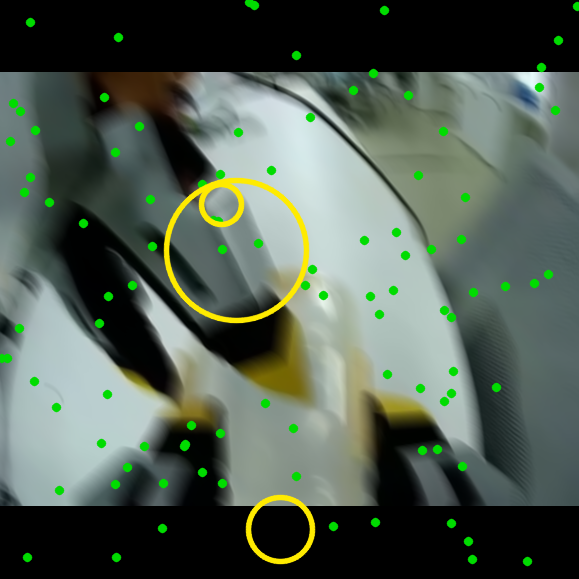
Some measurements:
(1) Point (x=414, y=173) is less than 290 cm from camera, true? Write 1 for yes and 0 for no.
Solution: 1
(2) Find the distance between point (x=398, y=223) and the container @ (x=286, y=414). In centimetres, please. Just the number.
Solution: 24.7
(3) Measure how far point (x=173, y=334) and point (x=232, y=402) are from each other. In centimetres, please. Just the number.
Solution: 11.0
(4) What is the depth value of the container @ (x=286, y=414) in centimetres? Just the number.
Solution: 17.9
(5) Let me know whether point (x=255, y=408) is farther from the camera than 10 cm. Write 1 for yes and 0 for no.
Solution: 1
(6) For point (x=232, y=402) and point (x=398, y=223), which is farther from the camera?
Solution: point (x=398, y=223)
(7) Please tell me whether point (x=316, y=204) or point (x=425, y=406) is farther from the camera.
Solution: point (x=316, y=204)
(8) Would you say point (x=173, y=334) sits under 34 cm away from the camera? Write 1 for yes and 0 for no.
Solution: 1
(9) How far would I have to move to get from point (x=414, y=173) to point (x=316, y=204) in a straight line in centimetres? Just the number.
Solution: 178.2
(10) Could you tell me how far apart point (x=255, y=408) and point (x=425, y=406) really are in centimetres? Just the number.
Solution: 14.5
